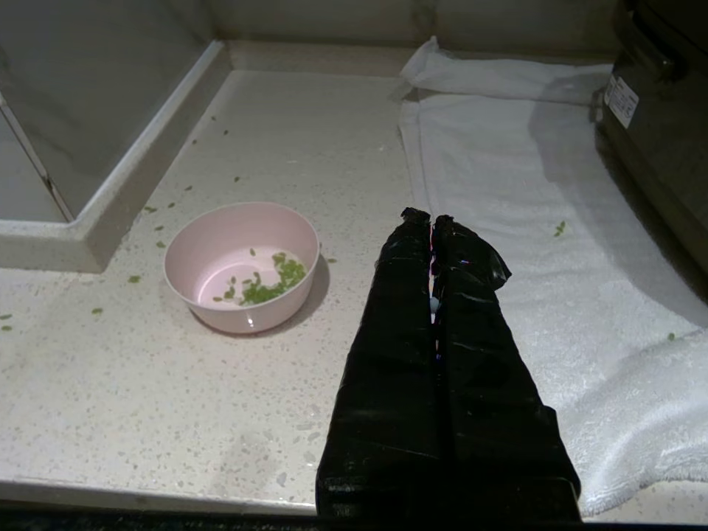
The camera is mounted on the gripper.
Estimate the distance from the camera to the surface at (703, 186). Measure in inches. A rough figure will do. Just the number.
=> 14
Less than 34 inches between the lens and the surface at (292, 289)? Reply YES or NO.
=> YES
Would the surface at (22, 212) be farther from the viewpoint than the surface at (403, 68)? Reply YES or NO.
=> NO
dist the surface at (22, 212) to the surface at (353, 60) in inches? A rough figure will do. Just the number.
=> 18
